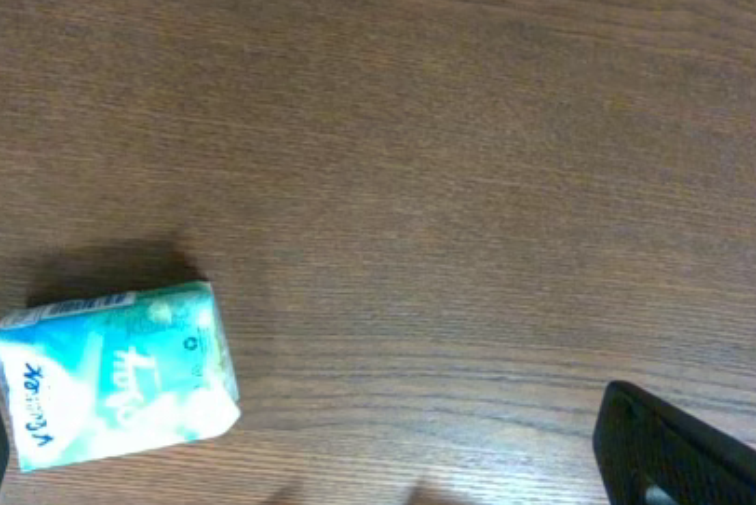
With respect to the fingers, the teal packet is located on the left.
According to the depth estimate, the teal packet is 20.1 cm from the camera.
